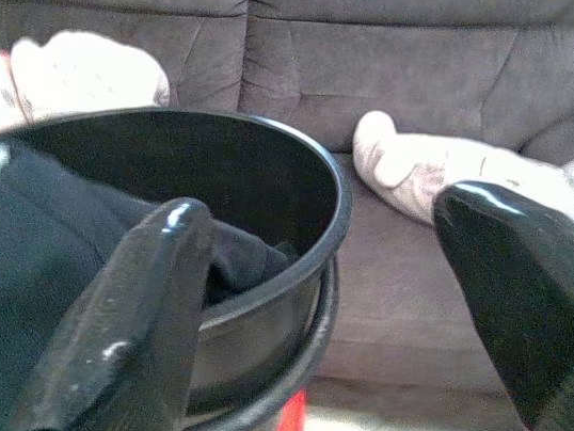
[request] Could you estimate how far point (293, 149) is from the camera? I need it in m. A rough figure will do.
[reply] I'd say 0.34 m.
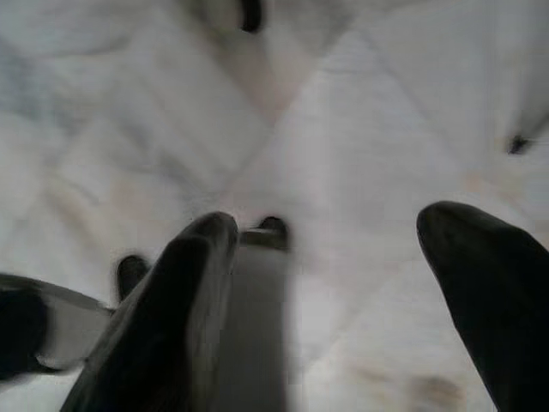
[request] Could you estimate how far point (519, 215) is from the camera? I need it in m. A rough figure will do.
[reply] I'd say 0.60 m.
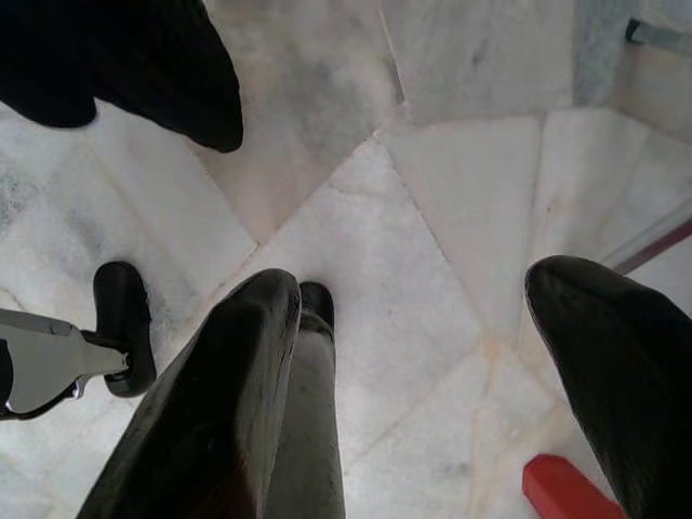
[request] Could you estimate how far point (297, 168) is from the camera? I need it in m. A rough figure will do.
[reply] I'd say 0.62 m.
